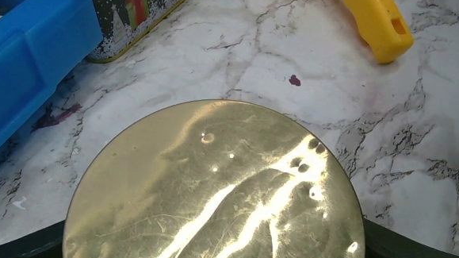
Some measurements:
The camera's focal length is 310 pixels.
Is the blue bin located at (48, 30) to your left, gripper-wise?

yes

Where is the yellow-orange scoop located at (384, 28) left-right relative to the gripper fingers, and how far?

About 10.8 cm to the right.

tcp to the yellow-orange scoop located at (384, 28) along the approach axis, how far

Approx. 12.2 cm.

If we only count the gripper's forward direction, how far is the blue bin from the fingertips?

4.8 cm forward.

